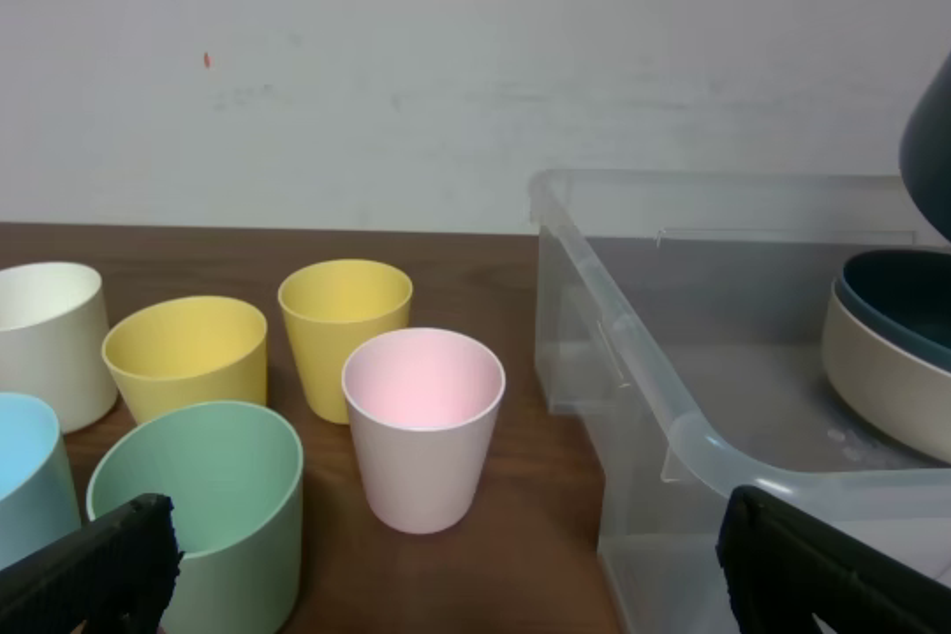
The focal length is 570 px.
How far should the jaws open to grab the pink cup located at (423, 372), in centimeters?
6.6
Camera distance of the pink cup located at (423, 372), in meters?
0.304
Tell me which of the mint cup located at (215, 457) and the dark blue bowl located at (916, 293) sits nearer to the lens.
mint cup
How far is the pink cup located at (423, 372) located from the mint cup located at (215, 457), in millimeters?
109
